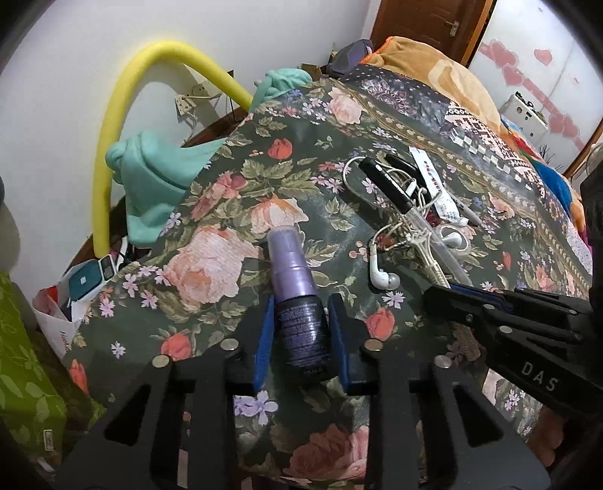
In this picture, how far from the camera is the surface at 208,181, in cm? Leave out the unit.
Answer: 20.2
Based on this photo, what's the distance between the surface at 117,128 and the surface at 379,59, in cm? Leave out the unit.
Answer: 67.6
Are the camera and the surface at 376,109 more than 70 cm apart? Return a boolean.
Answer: False
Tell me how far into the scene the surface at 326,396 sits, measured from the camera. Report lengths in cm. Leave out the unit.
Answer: 10.4
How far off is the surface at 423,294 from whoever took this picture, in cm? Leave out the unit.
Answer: 14.7
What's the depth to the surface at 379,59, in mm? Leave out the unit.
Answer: 345
